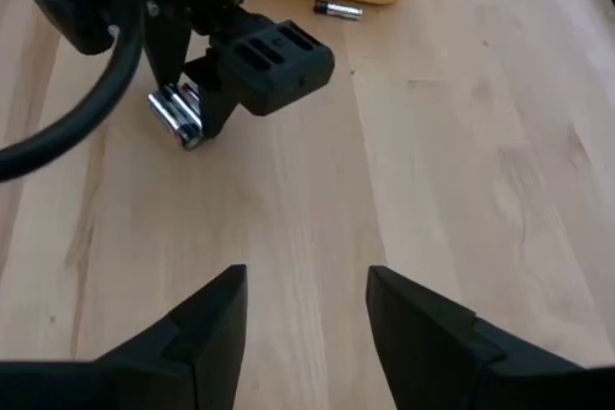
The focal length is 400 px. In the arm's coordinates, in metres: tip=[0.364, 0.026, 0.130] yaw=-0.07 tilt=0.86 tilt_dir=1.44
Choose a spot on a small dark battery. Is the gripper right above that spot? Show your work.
Small dark battery: at (332, 9)
Spot straight below the gripper: (273, 356)
Offset right in the image ≈ 0.051 m
Offset up in the image ≈ 0.292 m
Image right, in the arm's axes = (cos(yaw), sin(yaw)) = (cos(-0.07), sin(-0.07)) = (0.998, -0.070)
Image up, in the arm's axes = (-sin(yaw), cos(yaw)) = (0.070, 0.998)
Move = offset right · image right + offset up · image up = 0.051 · (0.998, -0.070) + 0.292 · (0.070, 0.998) = (0.071, 0.288) m
Goal = tip + move = (0.364, 0.026) + (0.071, 0.288) = (0.435, 0.314) m
Distance to move = √(0.071² + 0.288²) = 0.297 m
Lined up (within 0.02 m)? 0.297 ≥ 0.02, so no
